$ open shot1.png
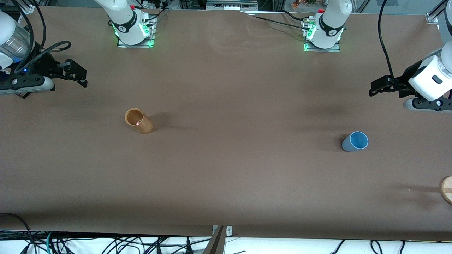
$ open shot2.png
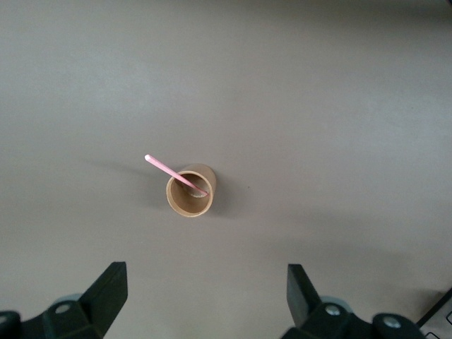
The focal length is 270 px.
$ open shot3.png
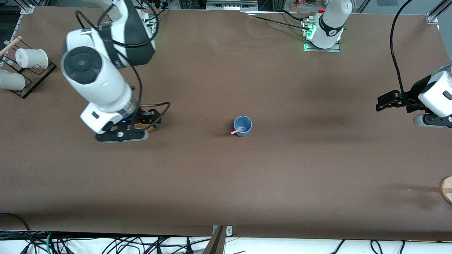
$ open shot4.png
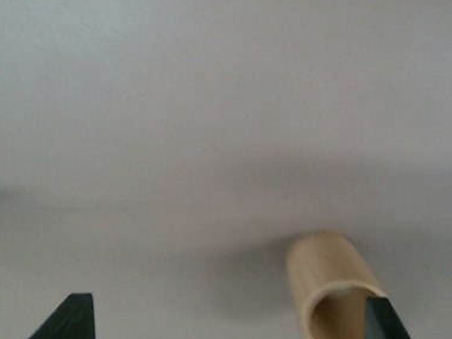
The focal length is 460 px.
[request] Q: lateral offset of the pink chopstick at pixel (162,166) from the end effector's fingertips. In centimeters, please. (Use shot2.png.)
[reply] left: 9 centimetres
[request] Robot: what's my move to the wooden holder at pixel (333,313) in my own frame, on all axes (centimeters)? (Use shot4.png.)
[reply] right: 8 centimetres, down: 15 centimetres, forward: 28 centimetres
